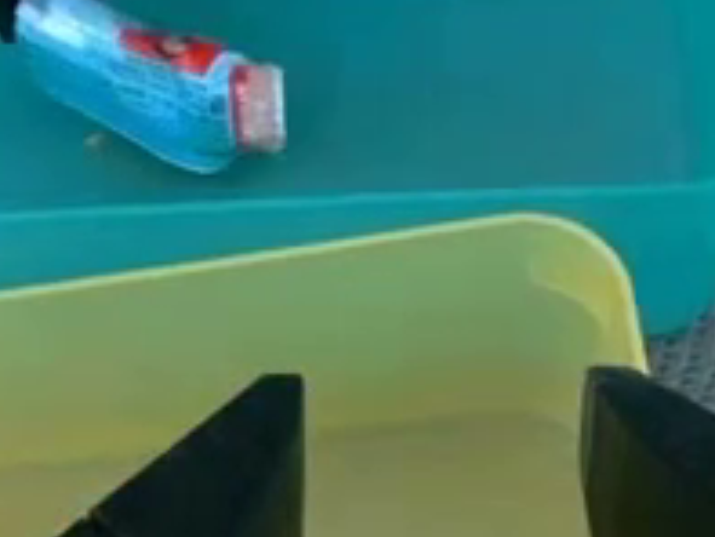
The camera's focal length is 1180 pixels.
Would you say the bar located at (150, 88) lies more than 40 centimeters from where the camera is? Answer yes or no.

no

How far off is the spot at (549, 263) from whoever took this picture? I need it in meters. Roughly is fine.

about 0.23 meters

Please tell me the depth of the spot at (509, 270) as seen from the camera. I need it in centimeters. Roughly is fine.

about 23 centimeters

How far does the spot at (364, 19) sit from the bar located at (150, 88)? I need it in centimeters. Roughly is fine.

about 8 centimeters

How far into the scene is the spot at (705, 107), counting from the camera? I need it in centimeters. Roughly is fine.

about 30 centimeters

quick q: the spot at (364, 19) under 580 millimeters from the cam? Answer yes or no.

yes

